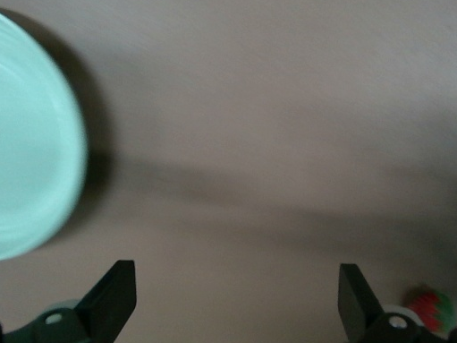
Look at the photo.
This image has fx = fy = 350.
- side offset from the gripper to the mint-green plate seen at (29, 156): left 17 cm
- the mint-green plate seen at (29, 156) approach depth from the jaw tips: 11 cm
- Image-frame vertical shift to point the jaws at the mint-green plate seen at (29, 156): up
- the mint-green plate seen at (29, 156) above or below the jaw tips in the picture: above
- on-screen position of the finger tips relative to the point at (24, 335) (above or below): above
